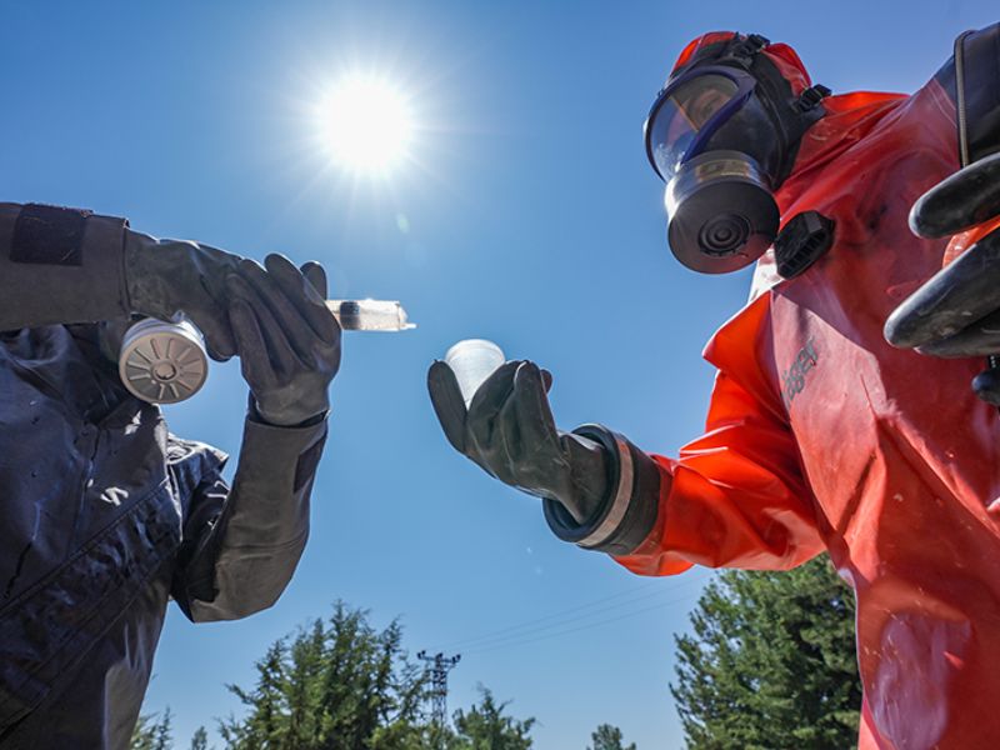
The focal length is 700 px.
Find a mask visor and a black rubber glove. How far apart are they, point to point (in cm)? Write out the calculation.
Mask visor: pixel (693, 115), depth ≈ 83.0 cm
Black rubber glove: pixel (521, 436), depth ≈ 63.7 cm
Difference in the image plane ≈ 41.8 cm
Depth difference = 83.0 − 63.7 = 19.3 cm
Straight-line distance = √(difference in the image plane² + depth difference²) = √(41.8² + 19.3²) = 46.0 cm
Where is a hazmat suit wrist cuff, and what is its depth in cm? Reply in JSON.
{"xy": [620, 501], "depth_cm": 68.1}
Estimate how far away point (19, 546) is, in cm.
62.3
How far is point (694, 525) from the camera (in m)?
0.706
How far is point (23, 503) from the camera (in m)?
0.642
